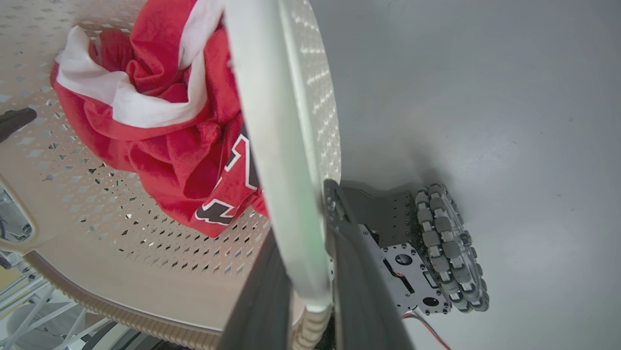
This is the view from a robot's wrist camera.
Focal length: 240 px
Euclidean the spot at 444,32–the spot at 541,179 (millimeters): 262
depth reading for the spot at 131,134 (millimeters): 194
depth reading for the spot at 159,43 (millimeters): 204
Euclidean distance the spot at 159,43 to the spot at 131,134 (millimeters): 84
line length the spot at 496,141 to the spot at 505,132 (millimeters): 16
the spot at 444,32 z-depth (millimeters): 305
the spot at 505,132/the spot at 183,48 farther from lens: spot at 505,132
